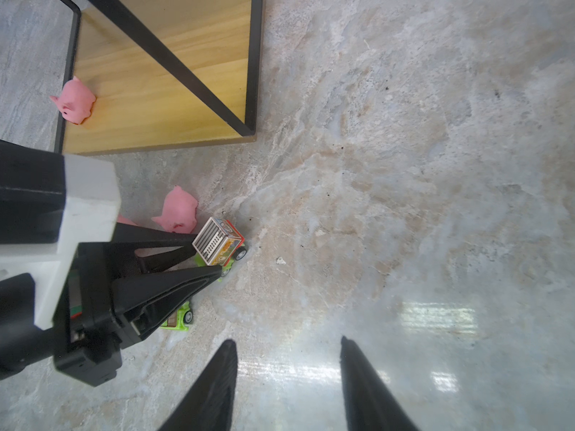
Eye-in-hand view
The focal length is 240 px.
From the viewpoint of this shot, is the desk seen at <409, 187> under 47 centimetres away?
(A) Yes
(B) No
Answer: A
depth check: the point at <178, 202> vs the shelf seen at <156, 93>, which is farther
(A) the point at <178, 202>
(B) the shelf seen at <156, 93>
Answer: B
Which is nearer to the camera, would you say: the point at <565, 355> or the pink pig seen at <178, 213>?
(A) the pink pig seen at <178, 213>
(B) the point at <565, 355>
Answer: B
